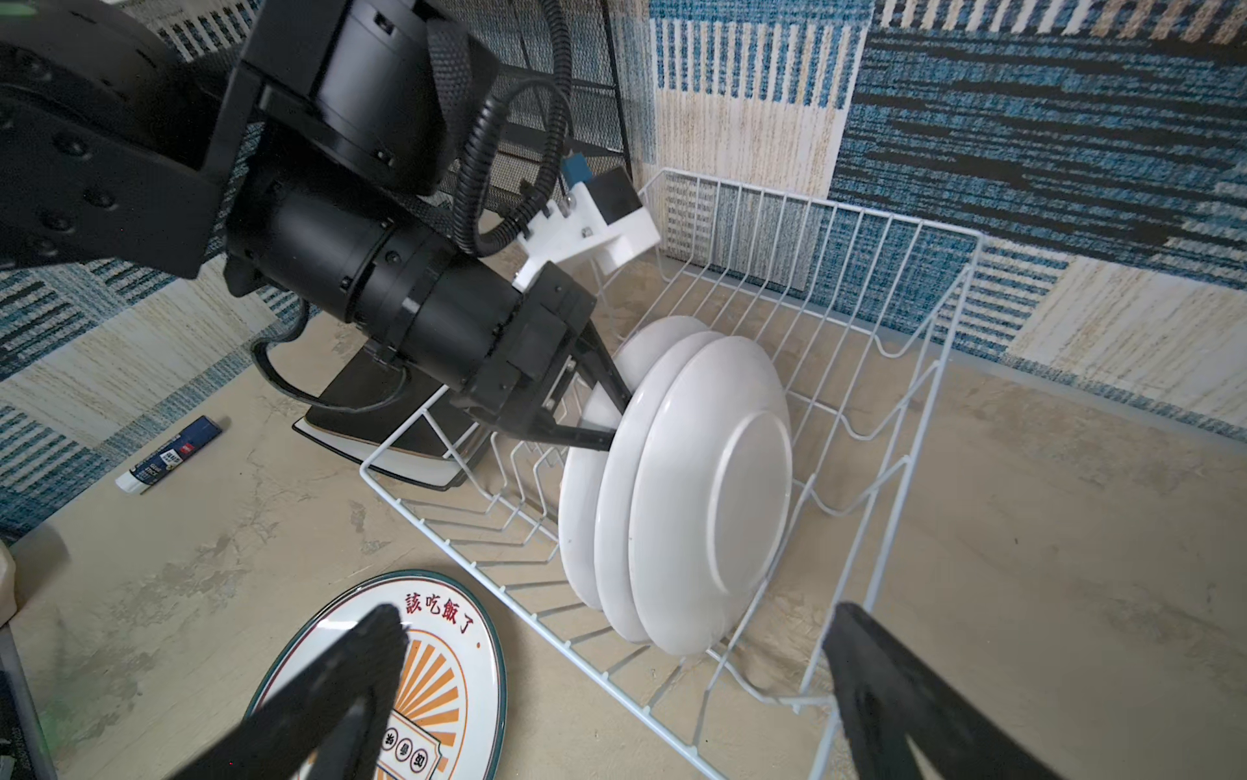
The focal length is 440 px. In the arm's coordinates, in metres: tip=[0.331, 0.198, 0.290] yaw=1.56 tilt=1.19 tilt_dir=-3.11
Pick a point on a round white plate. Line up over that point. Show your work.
Round white plate: pixel (712, 489)
Going straight down, the gripper lands at: (663, 746)
Offset right in the image ≈ 0.040 m
Offset up in the image ≈ 0.093 m
Image right, in the arm's axes = (cos(yaw), sin(yaw)) = (cos(1.56), sin(1.56)) = (0.011, 1.000)
Image up, in the arm's axes = (-sin(yaw), cos(yaw)) = (-1.000, 0.011)
Move = offset right × image right + offset up × image up = 0.040 × (0.011, 1.000) + 0.093 × (-1.000, 0.011) = (-0.093, 0.041) m
New position = tip + move = (0.331, 0.198) + (-0.093, 0.041) = (0.238, 0.239) m
Length of the move = √((-0.093)² + 0.041²) = 0.102 m
Lined up to begin with (within 0.02 m)? 0.102 ≥ 0.02, so no
